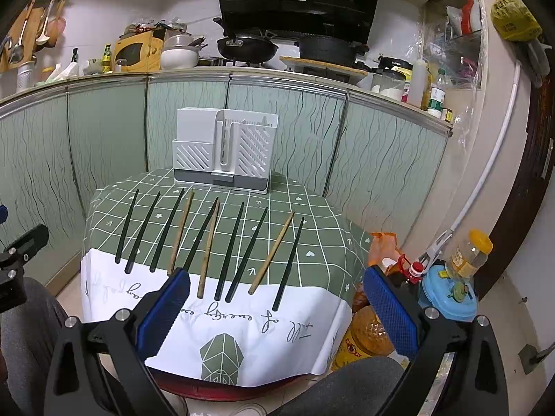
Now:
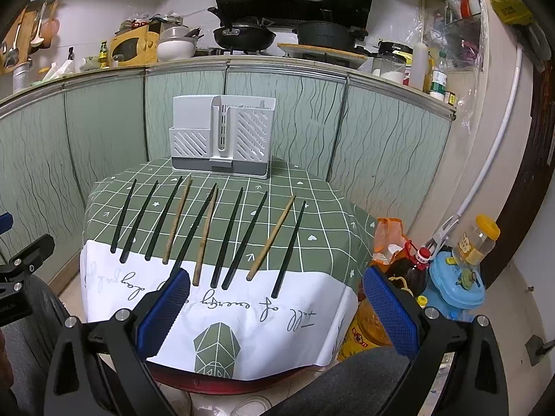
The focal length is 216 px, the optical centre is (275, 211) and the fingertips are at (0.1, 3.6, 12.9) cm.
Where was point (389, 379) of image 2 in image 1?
[381, 386]
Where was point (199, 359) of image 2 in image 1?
[205, 367]
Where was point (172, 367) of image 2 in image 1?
[174, 374]
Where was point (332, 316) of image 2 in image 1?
[327, 328]
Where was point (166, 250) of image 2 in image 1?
[170, 262]
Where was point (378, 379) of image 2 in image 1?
[371, 386]
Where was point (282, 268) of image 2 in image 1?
[282, 283]
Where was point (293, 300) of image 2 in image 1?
[292, 313]
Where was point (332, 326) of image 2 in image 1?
[327, 338]
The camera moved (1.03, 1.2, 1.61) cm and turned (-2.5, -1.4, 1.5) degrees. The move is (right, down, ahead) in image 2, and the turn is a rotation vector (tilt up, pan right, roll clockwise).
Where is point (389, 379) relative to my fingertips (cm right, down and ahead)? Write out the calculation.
In image 1: (381, 386)
Lens distortion: too large to triangulate
Depth: about 15.1 cm
Right of the camera: about 12.2 cm
Down from the camera: about 18.0 cm
From the fingertips = (right, down, depth) - fingertips = (12.2, 18.0, 15.1) - (0.1, 3.6, 12.9) = (12.1, 14.4, 2.2) cm
Between the fingers? no
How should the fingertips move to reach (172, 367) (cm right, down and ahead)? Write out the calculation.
In image 1: (174, 374)
Lens distortion: too large to triangulate
Depth: about 14.8 cm
Right of the camera: about -9.9 cm
Down from the camera: about 15.1 cm
From the fingertips = (right, down, depth) - fingertips = (-9.9, 15.1, 14.8) - (0.1, 3.6, 12.9) = (-10.0, 11.5, 1.9) cm
Between the fingers? no
